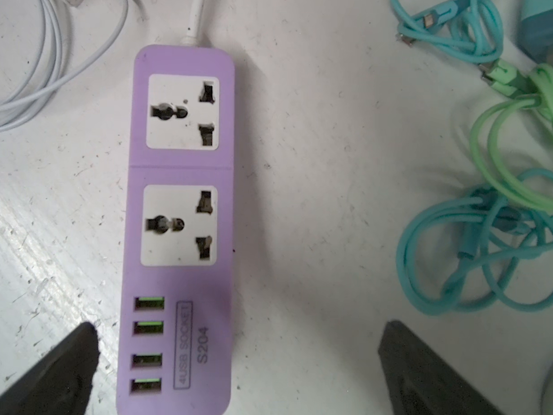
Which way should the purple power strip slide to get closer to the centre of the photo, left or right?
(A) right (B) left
A

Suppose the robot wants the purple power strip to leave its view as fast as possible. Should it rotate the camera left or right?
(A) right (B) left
A

